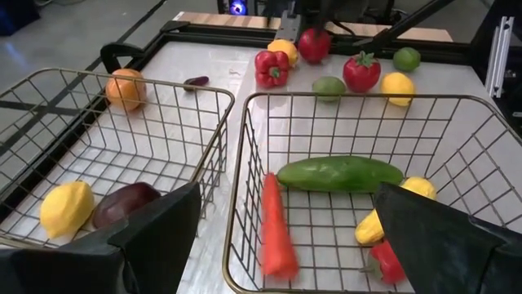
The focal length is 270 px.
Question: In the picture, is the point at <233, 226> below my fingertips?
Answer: Yes.

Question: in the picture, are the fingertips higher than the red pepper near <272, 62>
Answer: No.

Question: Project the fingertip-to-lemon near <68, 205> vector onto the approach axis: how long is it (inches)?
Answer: That'd be 6.6 in.

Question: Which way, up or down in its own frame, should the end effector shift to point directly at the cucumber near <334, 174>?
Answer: Go down.

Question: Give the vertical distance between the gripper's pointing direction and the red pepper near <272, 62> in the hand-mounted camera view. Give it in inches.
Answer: Around 1.6 in up, I think.

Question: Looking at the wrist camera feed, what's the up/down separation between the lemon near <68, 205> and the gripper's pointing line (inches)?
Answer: Move 4.4 in down.

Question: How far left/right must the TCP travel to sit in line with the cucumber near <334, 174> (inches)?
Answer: That's 3.1 in right.

